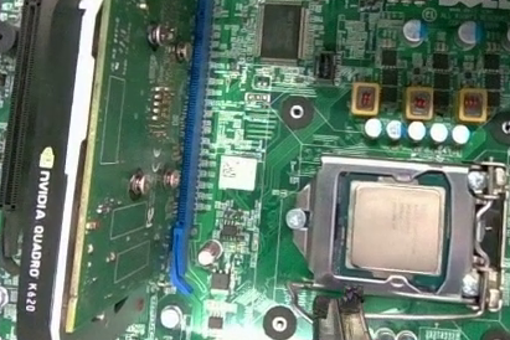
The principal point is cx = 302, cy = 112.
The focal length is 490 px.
Operator: Give the position of the white label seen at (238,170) in the camera frame (x right, y down, z forward), in cm.
Robot: (-2.3, 2.1, 17.8)
